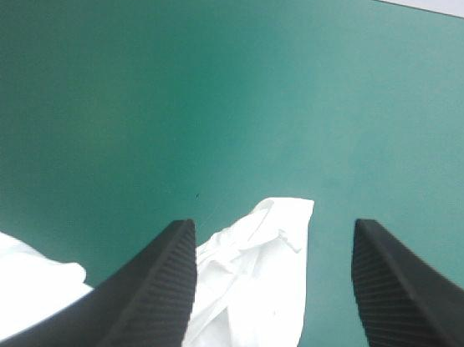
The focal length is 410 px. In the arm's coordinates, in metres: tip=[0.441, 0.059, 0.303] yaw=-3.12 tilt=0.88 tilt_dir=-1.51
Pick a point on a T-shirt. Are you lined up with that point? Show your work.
T-shirt: at (260, 293)
Going straight down, the gripper lands at: (275, 324)
Gap right in the image ≈ -0.011 m
Gap up in the image ≈ 0.020 m
Image right, in the arm's axes = (cos(yaw), sin(yaw)) = (cos(-3.12), sin(-3.12)) = (-1.000, -0.022)
Image up, in the arm's axes = (-sin(yaw), cos(yaw)) = (0.022, -1.000)
Move = gap right × image right + gap up × image up = -0.011 × (-1.000, -0.022) + 0.020 × (0.022, -1.000) = (0.011, -0.020) m
Goal = tip + move = (0.441, 0.059) + (0.011, -0.020) = (0.452, 0.039) m
Distance to move = √(0.011² + (-0.020)²) = 0.023 m
Lined up (within 0.02 m)? 0.023 ≥ 0.02, so no
